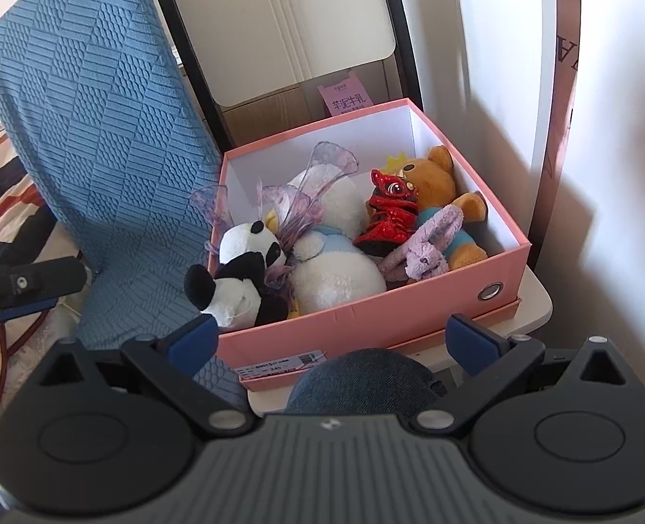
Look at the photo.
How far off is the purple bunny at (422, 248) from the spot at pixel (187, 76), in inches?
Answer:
16.2 inches
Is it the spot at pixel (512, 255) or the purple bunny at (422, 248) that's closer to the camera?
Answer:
The spot at pixel (512, 255)
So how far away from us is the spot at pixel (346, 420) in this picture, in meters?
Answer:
0.059 meters
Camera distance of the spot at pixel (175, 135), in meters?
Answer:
0.443 meters
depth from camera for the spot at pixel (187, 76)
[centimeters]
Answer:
44.3 centimeters
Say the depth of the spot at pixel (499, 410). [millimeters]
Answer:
57 millimeters
